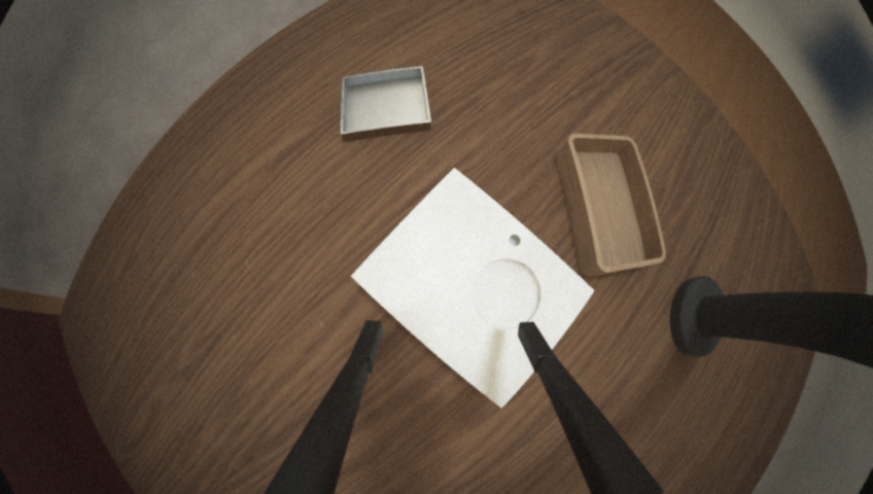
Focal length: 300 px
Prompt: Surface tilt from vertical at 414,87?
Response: 90°

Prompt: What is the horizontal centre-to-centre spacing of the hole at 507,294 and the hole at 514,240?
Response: 1.5 in

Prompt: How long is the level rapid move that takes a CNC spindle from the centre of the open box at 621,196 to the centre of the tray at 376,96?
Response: 9.8 in

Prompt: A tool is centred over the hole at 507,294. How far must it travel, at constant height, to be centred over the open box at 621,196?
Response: 5.8 in

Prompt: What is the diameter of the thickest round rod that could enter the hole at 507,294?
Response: 2.0 in

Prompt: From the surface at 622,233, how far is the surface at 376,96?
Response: 11.4 in

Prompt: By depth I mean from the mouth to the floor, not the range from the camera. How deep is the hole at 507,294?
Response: 0.3 in

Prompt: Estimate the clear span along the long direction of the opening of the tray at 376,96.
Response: 3.3 in

